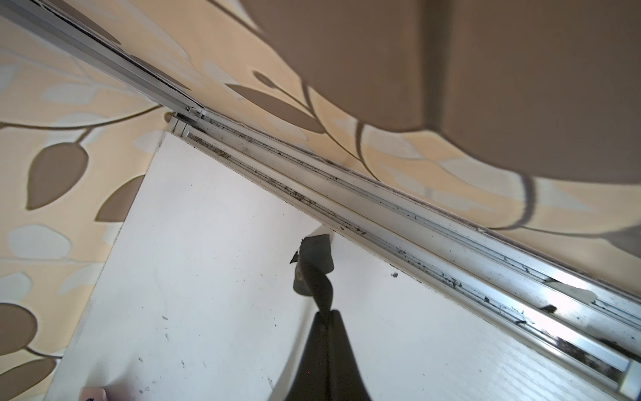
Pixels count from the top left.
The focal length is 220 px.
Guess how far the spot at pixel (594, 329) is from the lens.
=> 18.8 cm
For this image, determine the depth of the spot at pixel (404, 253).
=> 23.7 cm
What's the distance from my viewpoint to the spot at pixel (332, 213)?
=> 27.8 cm
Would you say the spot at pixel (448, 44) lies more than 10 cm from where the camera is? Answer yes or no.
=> No
